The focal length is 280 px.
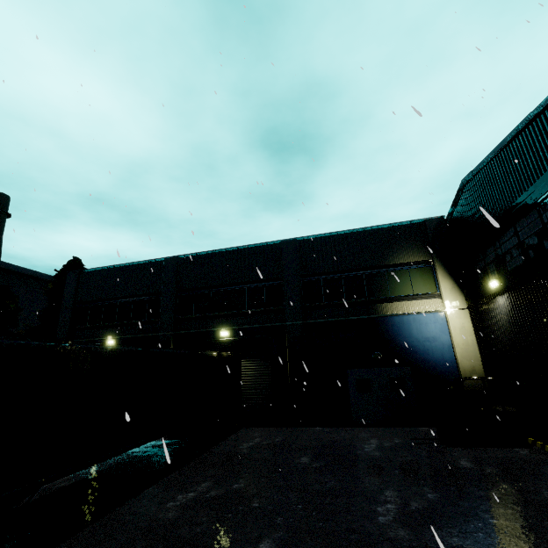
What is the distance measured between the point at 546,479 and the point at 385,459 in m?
3.77

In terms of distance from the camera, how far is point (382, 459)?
8.75 meters

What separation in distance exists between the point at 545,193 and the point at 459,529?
29.4ft

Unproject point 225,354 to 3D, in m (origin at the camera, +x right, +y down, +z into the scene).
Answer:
(-2.33, 3.86, 13.36)

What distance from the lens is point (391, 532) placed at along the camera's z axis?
504 centimetres

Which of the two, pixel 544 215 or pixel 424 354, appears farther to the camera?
pixel 424 354

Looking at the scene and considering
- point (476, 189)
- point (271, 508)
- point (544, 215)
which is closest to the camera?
point (271, 508)

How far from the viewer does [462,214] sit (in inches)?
533

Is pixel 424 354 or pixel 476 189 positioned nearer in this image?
pixel 476 189

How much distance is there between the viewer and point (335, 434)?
12121mm

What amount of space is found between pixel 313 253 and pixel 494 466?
11.6 meters

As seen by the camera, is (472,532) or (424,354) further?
(424,354)

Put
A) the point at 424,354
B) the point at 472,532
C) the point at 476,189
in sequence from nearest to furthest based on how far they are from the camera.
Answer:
the point at 472,532 → the point at 476,189 → the point at 424,354

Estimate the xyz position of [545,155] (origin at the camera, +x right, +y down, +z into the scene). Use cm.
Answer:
(773, -335, 807)

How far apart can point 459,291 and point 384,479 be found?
33.1ft

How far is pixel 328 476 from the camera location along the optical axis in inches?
302

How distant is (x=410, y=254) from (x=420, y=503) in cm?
1169

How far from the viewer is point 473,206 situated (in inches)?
488

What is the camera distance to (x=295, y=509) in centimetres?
599

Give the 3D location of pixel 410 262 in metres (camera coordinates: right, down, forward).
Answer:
(7.27, -0.61, 15.02)

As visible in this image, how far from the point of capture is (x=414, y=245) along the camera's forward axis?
15.2 meters

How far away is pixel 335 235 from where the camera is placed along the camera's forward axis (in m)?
16.5

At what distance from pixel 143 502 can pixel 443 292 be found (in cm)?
1440
